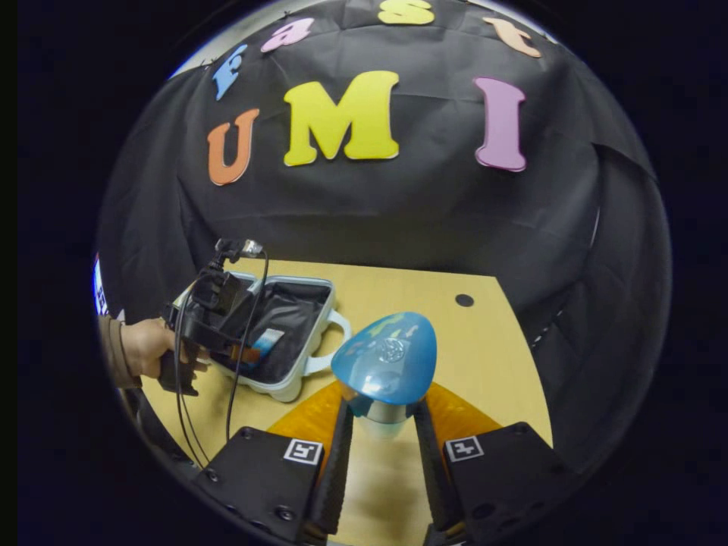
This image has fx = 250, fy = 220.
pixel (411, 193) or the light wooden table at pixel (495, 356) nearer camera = The light wooden table at pixel (495, 356)
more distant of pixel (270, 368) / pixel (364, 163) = Pixel (364, 163)
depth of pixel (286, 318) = 566 mm
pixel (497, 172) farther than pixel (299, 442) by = 530 mm
